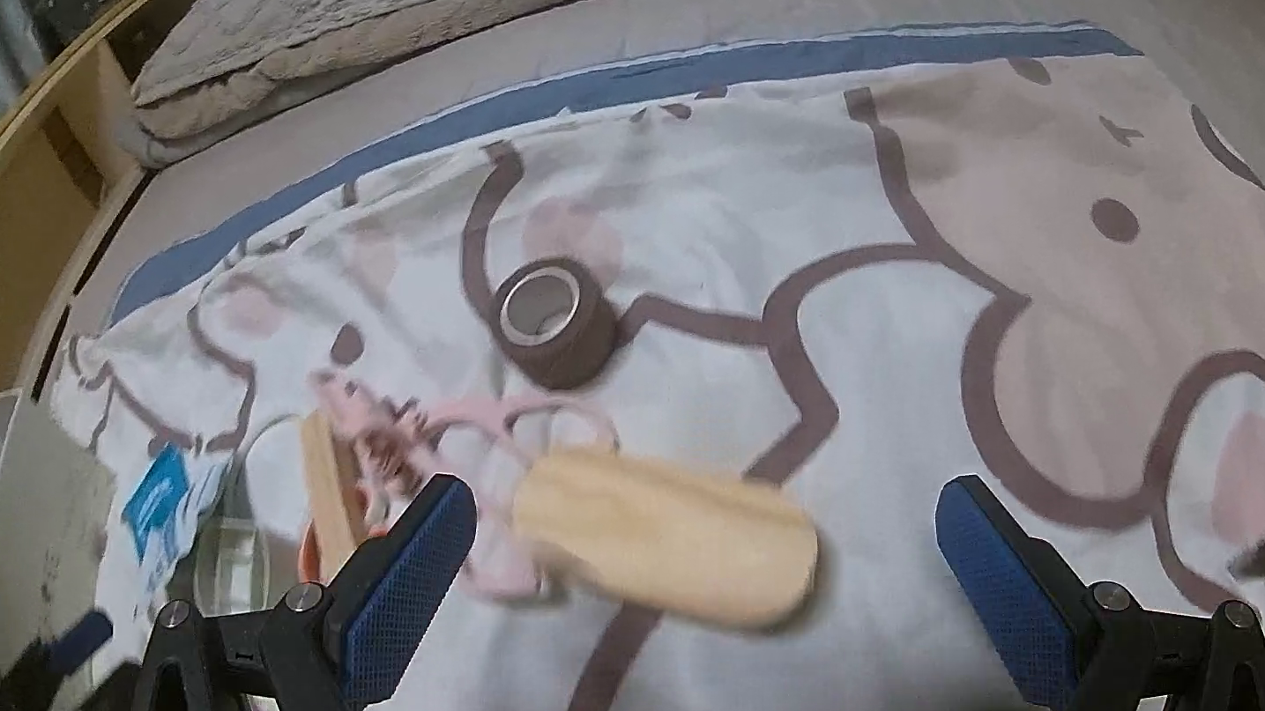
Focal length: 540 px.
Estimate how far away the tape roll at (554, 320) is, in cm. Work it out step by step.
Physical size ≈ 3.9 cm
Opposite edges: (514, 363), (597, 281)
Size in pixels = √((597 − 514)² + (363 − 281)²) = 117 px
Depth = focal length × physical size / size in pixels = 540 × 3.9 / 117 = 18.0 cm
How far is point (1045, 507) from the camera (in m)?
0.132
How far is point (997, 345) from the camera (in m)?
0.162
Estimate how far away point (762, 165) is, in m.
0.213
